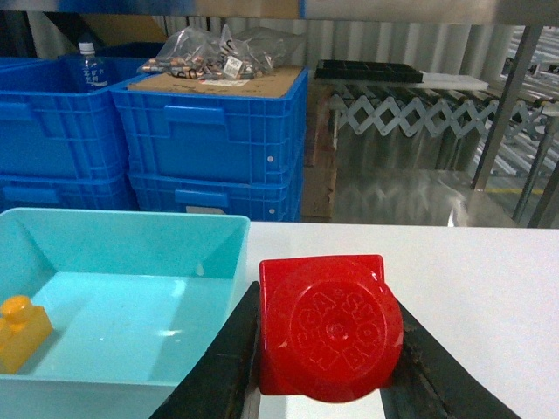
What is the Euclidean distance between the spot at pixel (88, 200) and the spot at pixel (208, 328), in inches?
16.3 inches
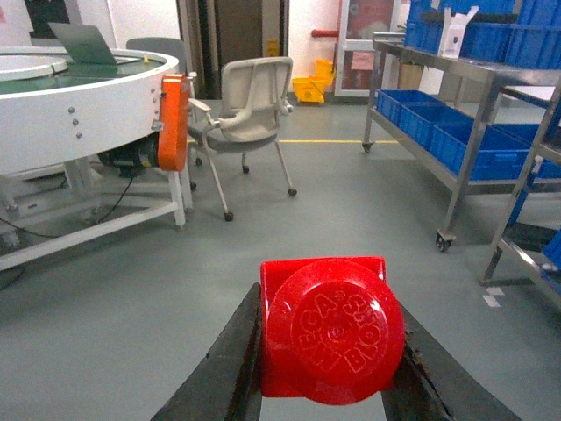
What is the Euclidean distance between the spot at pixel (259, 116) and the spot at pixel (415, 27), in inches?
53.6 inches
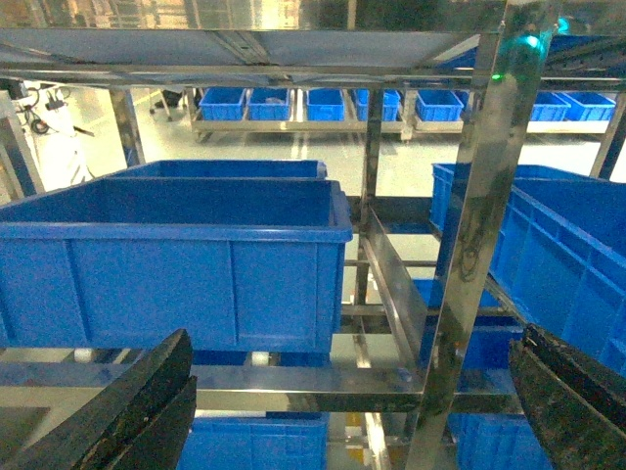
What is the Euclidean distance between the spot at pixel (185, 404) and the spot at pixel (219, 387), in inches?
15.5 inches
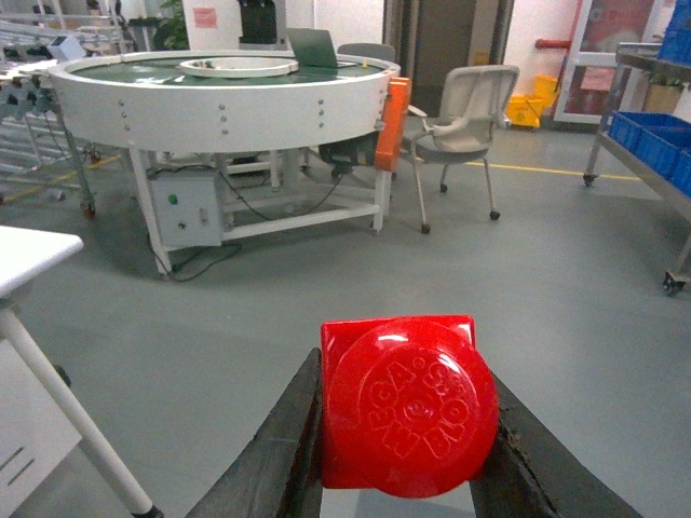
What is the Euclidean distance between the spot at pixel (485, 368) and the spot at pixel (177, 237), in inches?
77.8 inches
